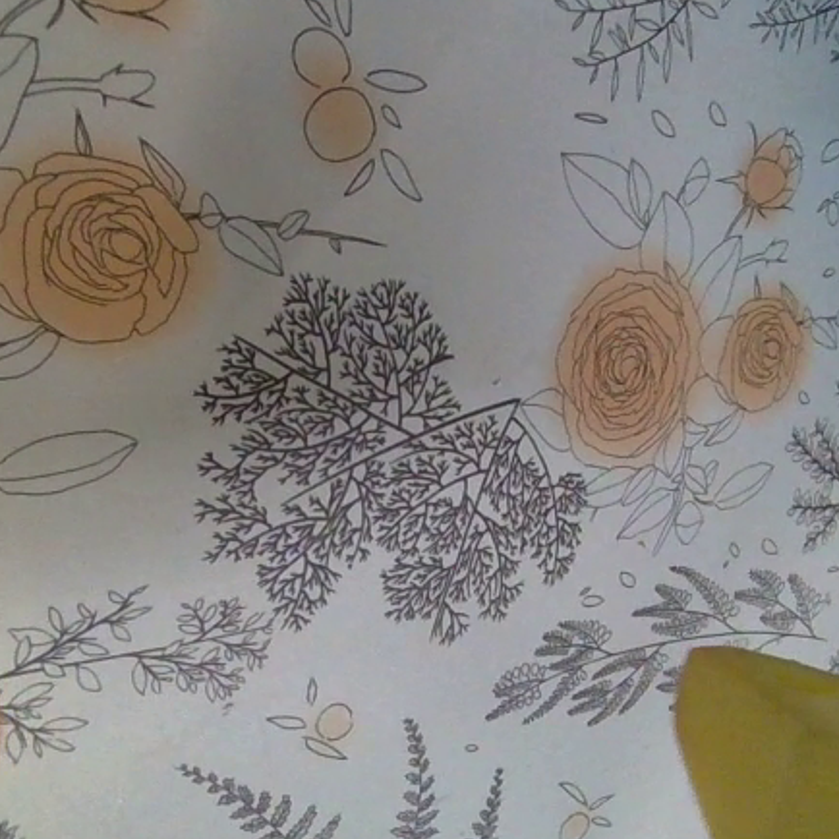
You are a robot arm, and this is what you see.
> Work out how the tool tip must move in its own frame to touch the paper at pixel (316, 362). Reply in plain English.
0.003 meters left, 0.026 meters up and 0.045 meters forward, gripper frame.
